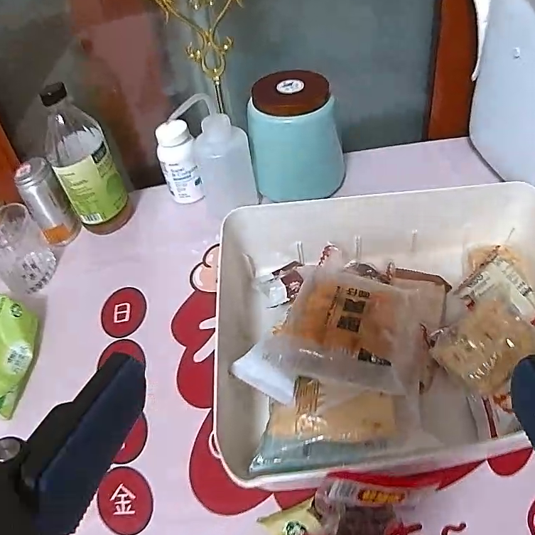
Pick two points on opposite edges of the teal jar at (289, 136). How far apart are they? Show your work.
Real size ≈ 9.5 cm
Edges: (250, 142), (336, 129)
Size in the image = √((336 − 250)² + (142 − 129)²) = 87 px
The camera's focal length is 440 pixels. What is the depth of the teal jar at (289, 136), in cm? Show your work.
Depth = focal length × real size ÷ size in the image = 440 × 9.5 ÷ 87 = 48.0 cm
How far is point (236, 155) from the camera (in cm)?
45.1
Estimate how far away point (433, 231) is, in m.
0.437
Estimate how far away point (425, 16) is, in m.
0.505
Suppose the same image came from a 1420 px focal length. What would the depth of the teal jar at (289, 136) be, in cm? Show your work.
Depth = focal length × real size ÷ size in the image = 1420 × 9.5 ÷ 87 = 155.1 cm
